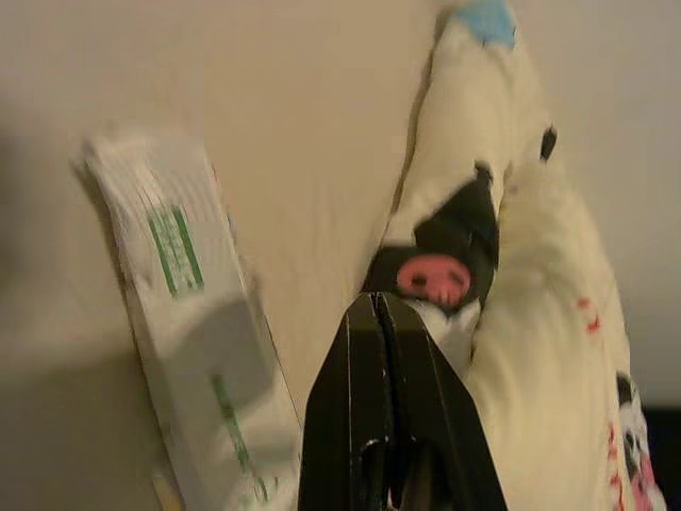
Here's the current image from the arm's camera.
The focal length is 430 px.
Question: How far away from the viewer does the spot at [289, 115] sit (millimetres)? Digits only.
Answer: 220

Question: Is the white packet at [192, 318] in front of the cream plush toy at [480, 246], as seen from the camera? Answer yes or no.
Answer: Yes.

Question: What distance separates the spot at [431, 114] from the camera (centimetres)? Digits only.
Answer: 37.4

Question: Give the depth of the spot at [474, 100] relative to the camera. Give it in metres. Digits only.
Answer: 0.412

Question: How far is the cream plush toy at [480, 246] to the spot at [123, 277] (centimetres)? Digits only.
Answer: 21.3

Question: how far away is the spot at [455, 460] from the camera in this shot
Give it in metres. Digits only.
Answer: 0.063

